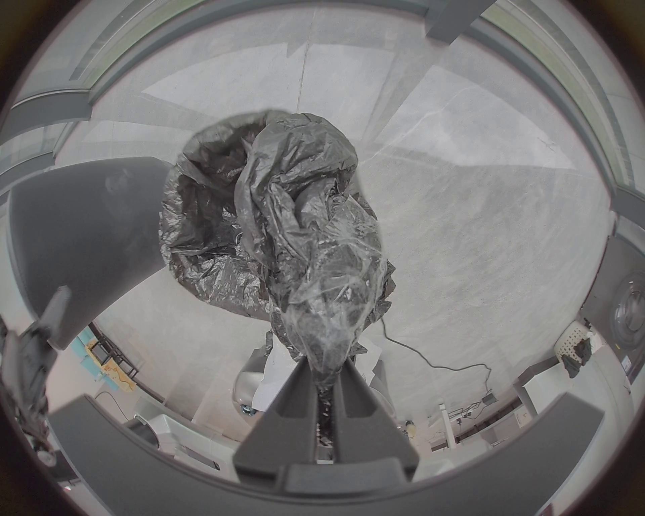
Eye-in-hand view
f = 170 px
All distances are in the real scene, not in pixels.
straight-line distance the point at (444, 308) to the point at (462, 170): 40 cm
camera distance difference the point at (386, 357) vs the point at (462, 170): 26 cm
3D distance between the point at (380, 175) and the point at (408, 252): 19 cm
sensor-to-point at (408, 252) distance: 41 cm
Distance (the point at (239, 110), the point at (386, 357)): 87 cm
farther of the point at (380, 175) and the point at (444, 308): the point at (444, 308)
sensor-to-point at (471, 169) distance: 30 cm
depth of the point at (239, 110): 30 cm
